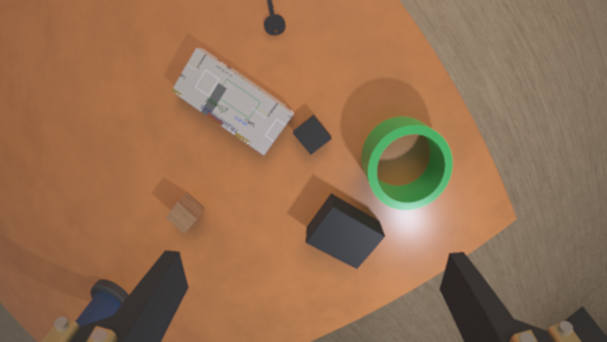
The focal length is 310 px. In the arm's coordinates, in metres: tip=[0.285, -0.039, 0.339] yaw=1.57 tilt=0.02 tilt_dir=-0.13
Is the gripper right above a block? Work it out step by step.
Block: pixel (312, 134)
Going straight down, the gripper lands at: (315, 129)
Gap right in the picture ≈ -0.003 m
Gap up in the picture ≈ -0.006 m
Picture right, in the arm's axes = (cos(yaw), sin(yaw)) = (cos(1.57), sin(1.57)) = (0.001, 1.000)
Picture up, in the arm's axes = (-sin(yaw), cos(yaw)) = (-1.000, 0.001)
Move = gap right * picture right + gap up * picture up = -0.003 * (0.001, 1.000) + (-0.006) * (-1.000, 0.001) = (0.006, -0.003) m
New position = tip + move = (0.285, -0.039) + (0.006, -0.003) = (0.291, -0.042) m
Distance to move = sqrt(0.006^2 + (-0.003)^2) = 0.007 m
Lined up (within 0.02 m)? 0.007 < 0.02, so yes
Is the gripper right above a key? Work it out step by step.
Key: pixel (273, 22)
Going straight down, the gripper lands at: (315, 129)
Gap right in the picture ≈ -0.044 m
Gap up in the picture ≈ 0.116 m
Picture right, in the arm's axes = (cos(yaw), sin(yaw)) = (cos(1.57), sin(1.57)) = (0.001, 1.000)
Picture up, in the arm's axes = (-sin(yaw), cos(yaw)) = (-1.000, 0.001)
Move = gap right * picture right + gap up * picture up = -0.044 * (0.001, 1.000) + 0.116 * (-1.000, 0.001) = (-0.116, -0.044) m
New position = tip + move = (0.285, -0.039) + (-0.116, -0.044) = (0.169, -0.083) m
Distance to move = sqrt((-0.116)^2 + (-0.044)^2) = 0.124 m
Lined up (within 0.02 m)? 0.124 >= 0.02, so no
